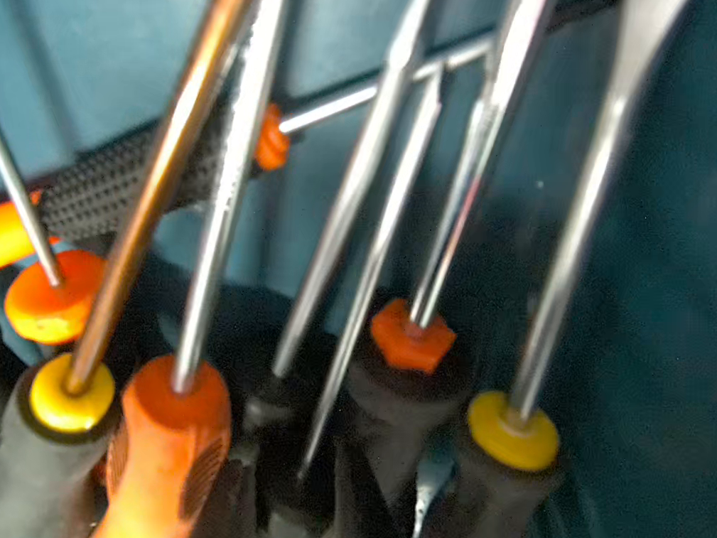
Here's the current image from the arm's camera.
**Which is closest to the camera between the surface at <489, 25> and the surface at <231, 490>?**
the surface at <489, 25>

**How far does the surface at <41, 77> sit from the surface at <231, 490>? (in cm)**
7.7 cm

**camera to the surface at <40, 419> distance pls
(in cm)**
9.0 cm

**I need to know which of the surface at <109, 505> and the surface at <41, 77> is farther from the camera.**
the surface at <109, 505>

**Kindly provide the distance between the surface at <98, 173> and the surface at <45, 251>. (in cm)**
1.9 cm

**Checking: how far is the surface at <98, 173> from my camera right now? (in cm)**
7.7 cm

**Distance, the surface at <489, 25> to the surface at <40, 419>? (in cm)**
10.4 cm

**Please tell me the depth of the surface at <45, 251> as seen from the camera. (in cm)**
8.3 cm

